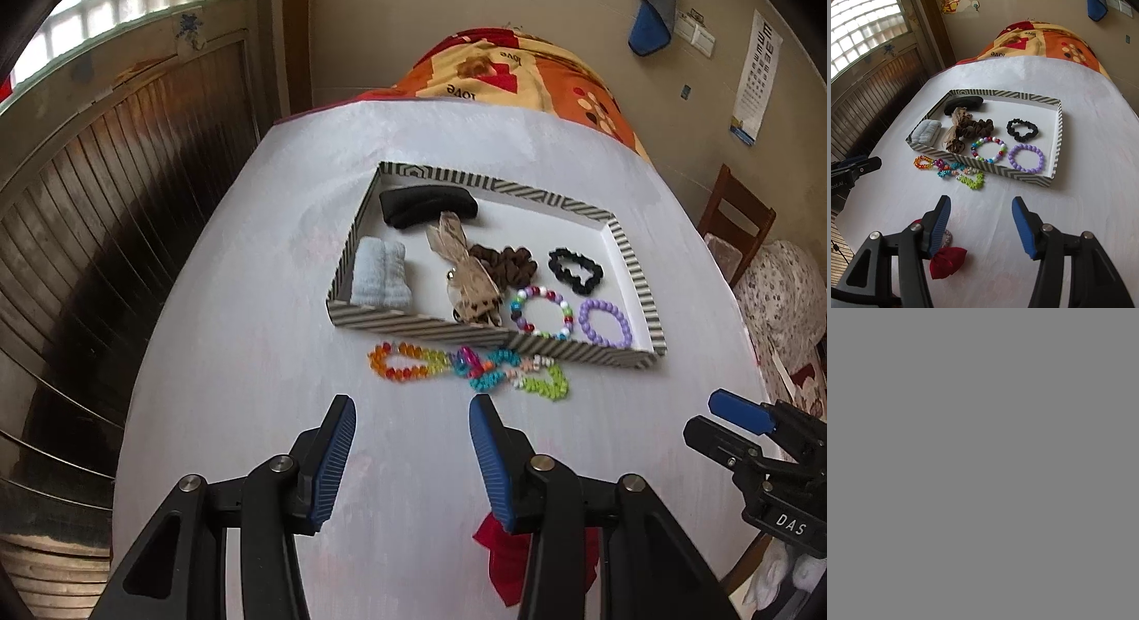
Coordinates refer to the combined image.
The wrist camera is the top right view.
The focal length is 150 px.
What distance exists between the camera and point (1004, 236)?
0.193m

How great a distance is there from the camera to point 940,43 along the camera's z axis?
629 millimetres

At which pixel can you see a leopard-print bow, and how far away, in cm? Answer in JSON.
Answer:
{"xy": [954, 138], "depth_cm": 27.7}

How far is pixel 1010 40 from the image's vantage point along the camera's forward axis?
0.478 m

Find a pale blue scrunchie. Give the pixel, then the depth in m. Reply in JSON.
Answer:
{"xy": [926, 131], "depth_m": 0.316}

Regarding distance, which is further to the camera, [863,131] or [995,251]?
[863,131]

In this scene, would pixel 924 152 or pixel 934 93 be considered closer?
pixel 924 152

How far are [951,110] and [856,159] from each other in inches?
10.75

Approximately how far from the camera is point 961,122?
0.325 m

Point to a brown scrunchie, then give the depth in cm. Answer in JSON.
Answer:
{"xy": [978, 127], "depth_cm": 30.8}

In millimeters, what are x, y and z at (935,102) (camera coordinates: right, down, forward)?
(-170, -178, 459)

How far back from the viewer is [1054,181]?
0.232 metres

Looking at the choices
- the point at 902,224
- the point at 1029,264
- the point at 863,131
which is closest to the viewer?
the point at 1029,264

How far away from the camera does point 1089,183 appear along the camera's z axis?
0.214 m

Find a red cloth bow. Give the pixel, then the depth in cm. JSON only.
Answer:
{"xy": [947, 262], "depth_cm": 16.1}

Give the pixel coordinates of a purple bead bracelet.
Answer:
[1025, 157]

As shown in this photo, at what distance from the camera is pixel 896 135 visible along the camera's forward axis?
1.301 feet

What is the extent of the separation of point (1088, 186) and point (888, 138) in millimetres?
546

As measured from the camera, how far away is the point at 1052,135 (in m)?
0.291

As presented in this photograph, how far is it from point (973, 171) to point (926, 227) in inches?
7.55

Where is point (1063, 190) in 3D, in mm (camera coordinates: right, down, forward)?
(134, 61, 219)

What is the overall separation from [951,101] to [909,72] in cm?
41.1

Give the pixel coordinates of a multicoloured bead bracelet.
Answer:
[989,150]
